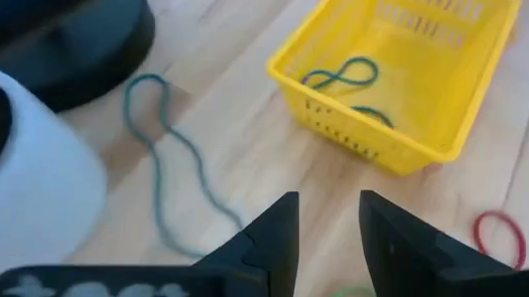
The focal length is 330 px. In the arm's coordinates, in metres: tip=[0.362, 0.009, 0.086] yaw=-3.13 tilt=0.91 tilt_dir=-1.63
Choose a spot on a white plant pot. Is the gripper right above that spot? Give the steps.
White plant pot: pixel (43, 185)
Where the gripper would land: (305, 267)
Gap right in the image ≈ -0.129 m
Gap up in the image ≈ 0.024 m
Image right, in the arm's axes = (cos(yaw), sin(yaw)) = (cos(-3.13), sin(-3.13)) = (-1.000, -0.012)
Image up, in the arm's axes = (-sin(yaw), cos(yaw)) = (0.012, -1.000)
Move = gap right · image right + gap up · image up = -0.129 · (-1.000, -0.012) + 0.024 · (0.012, -1.000) = (0.129, -0.022) m
New position = tip + move = (0.362, 0.009) + (0.129, -0.022) = (0.491, -0.013) m
Length of the move = √(0.129² + (-0.022)²) = 0.131 m
Lined up (within 0.02 m)? 0.131 ≥ 0.02, so no
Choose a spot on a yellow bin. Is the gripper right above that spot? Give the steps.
Yellow bin: pixel (415, 16)
Where the gripper would land: (305, 267)
Gap right in the image ≈ 0.088 m
Gap up in the image ≈ 0.194 m
Image right, in the arm's axes = (cos(yaw), sin(yaw)) = (cos(-3.13), sin(-3.13)) = (-1.000, -0.012)
Image up, in the arm's axes = (-sin(yaw), cos(yaw)) = (0.012, -1.000)
Move = gap right · image right + gap up · image up = 0.088 · (-1.000, -0.012) + 0.194 · (0.012, -1.000) = (-0.086, -0.195) m
New position = tip + move = (0.362, 0.009) + (-0.086, -0.195) = (0.276, -0.186) m
Length of the move = √((-0.086)² + (-0.195)²) = 0.213 m
Lined up (within 0.02 m)? 0.213 ≥ 0.02, so no
